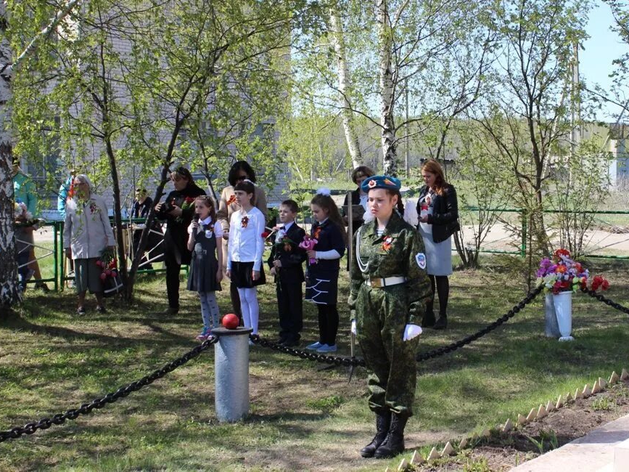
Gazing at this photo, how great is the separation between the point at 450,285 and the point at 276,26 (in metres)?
5.46

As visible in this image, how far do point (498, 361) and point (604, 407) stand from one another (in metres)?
1.87

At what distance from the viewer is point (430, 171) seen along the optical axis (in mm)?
9009

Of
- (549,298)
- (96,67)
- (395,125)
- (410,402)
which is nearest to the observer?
(410,402)

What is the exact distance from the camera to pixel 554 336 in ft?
29.0

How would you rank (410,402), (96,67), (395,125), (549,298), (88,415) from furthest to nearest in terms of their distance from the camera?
1. (395,125)
2. (96,67)
3. (549,298)
4. (88,415)
5. (410,402)

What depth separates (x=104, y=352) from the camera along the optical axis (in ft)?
28.1

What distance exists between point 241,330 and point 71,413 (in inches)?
55.4

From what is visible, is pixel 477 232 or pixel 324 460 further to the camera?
pixel 477 232

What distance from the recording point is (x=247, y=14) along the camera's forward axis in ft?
36.0

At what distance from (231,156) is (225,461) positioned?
26.7ft

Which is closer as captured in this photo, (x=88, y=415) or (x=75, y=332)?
(x=88, y=415)

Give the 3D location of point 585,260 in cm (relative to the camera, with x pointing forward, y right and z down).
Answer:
(1377, 485, 44)

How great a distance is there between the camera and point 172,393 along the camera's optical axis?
7015 millimetres

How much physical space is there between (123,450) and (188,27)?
676cm

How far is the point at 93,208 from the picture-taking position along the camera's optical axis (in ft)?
33.6

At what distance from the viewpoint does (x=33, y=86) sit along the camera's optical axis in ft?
34.0

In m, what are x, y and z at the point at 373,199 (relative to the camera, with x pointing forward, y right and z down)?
(5.17, 0.39, -0.25)

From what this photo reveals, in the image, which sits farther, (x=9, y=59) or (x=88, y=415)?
(x=9, y=59)

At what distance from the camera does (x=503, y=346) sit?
8.65 m

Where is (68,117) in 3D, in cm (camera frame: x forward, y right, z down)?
(1045, -333, -161)

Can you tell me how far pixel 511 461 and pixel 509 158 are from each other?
954 centimetres

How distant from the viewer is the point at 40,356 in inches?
331
